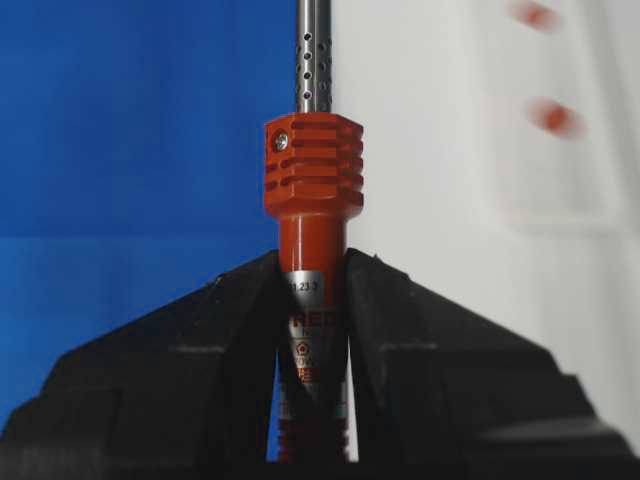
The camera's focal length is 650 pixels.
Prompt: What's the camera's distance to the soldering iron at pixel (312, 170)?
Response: 0.148 m

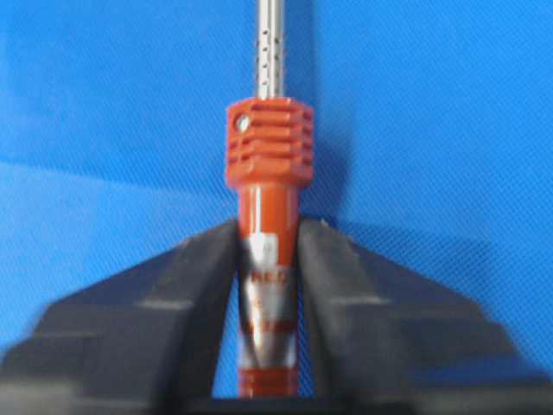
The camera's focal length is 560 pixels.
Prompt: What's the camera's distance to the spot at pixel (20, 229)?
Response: 0.162 m

